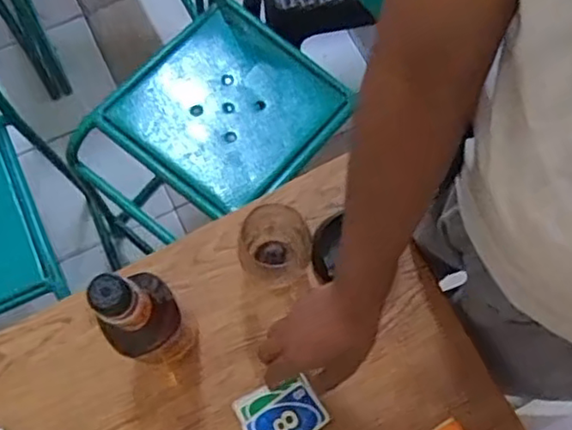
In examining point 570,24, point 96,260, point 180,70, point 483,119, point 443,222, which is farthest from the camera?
point 96,260

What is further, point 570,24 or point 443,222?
point 443,222

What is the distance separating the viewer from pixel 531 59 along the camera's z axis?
0.342 metres

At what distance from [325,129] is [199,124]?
0.711 feet

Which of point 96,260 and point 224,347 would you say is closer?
point 224,347

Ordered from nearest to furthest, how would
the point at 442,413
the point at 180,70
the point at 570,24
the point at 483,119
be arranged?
1. the point at 570,24
2. the point at 483,119
3. the point at 442,413
4. the point at 180,70

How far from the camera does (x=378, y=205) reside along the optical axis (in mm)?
501

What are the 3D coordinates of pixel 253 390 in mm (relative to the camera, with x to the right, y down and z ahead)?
(-37, 199, 703)

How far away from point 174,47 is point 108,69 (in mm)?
623

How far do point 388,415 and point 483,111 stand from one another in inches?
15.40

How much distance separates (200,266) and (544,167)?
1.486 feet

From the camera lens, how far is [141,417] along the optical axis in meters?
0.690

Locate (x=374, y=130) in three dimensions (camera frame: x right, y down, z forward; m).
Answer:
(0.066, -0.063, 0.474)

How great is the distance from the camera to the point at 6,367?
27.63 inches

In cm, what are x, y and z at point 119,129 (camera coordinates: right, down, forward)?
(-27.6, -14.1, 104.2)

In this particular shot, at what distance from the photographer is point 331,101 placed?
111.3cm

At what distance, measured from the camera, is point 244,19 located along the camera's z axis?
1.179 meters

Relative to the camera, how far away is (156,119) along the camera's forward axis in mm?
1061

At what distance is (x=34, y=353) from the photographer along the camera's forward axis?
70.8cm

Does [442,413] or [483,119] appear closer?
[483,119]

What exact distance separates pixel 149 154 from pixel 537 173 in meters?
0.748

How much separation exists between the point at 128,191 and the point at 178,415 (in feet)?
2.711

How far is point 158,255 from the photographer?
0.743m
